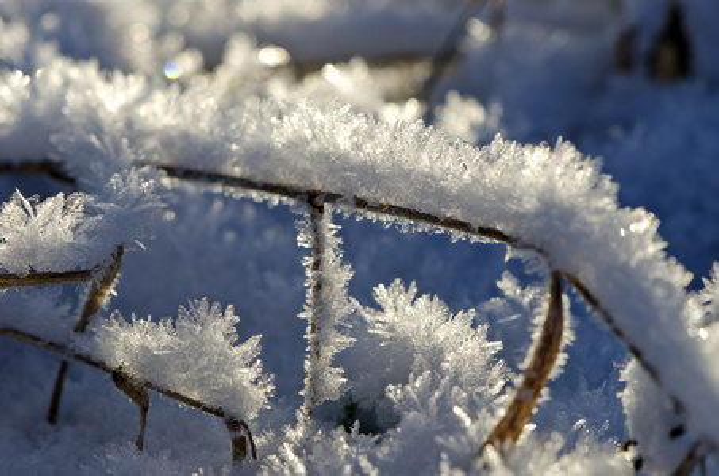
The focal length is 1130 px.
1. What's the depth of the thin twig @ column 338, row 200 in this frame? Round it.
17 cm.
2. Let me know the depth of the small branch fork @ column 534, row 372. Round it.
15 cm.
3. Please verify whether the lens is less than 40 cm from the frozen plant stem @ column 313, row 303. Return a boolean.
True
